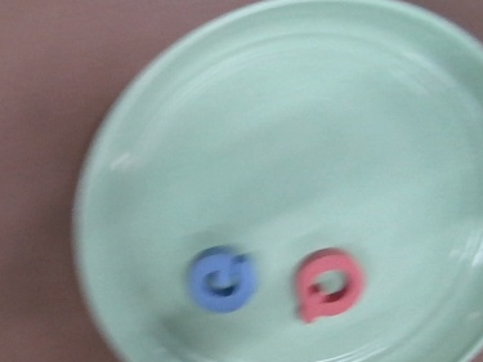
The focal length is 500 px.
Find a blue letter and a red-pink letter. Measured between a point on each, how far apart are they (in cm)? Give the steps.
Blue letter: at (222, 278), depth: about 23.3 cm
Red-pink letter: at (329, 285), depth: about 24.0 cm
Gap in the image plane: about 5.2 cm
Depth gap = 24.0 - 23.3 = 0.7 cm
Straight-line distance = sqrt(gap in the image plane^2 + depth gap^2) = sqrt(5.2^2 + 0.7^2) = 5.2 cm
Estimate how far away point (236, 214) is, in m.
0.23
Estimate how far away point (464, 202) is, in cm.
22.7
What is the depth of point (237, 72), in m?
0.21
